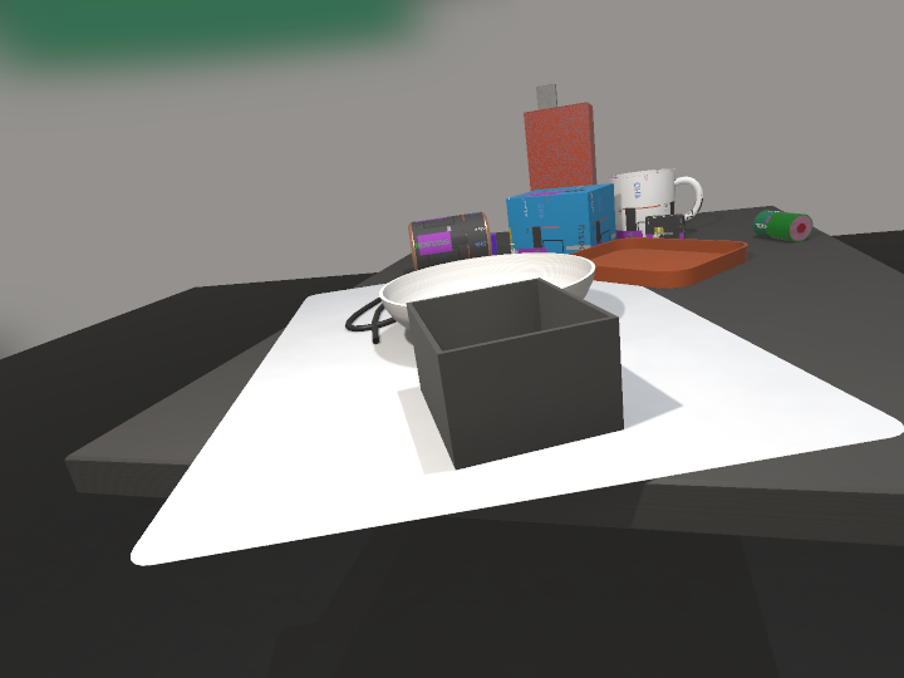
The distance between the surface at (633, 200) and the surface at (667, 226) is 6.3 cm.
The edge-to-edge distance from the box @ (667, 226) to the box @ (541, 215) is 4.1 cm.
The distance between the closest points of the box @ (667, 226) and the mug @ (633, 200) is 0.7 cm.
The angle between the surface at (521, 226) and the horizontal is 90 deg.
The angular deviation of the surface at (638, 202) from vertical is 2 deg.
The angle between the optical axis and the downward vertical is 72 deg.
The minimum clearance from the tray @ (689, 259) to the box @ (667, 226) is 5.4 cm.
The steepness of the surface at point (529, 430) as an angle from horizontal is 90 deg.
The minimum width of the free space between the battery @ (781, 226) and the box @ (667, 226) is 8.4 cm.
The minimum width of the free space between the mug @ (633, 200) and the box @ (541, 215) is 3.2 cm.
